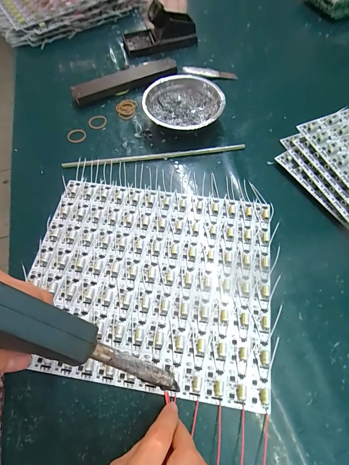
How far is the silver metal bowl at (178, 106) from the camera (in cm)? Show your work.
Opposite edges: (141, 102), (225, 102)
Actual size ~ 13.9 cm
Apparent size = 225 - 141 = 84 px
Focal length ~ 250 px
Distance = focal length * actual size / apparent size = 250 * 13.9 / 84 = 41.4 cm
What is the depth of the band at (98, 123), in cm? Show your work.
Opposite edges: (87, 122), (107, 122)
Actual size ~ 3.3 cm
Apparent size = 107 - 87 = 20 px
Distance = focal length * actual size / apparent size = 250 * 3.3 / 20 = 41.2 cm
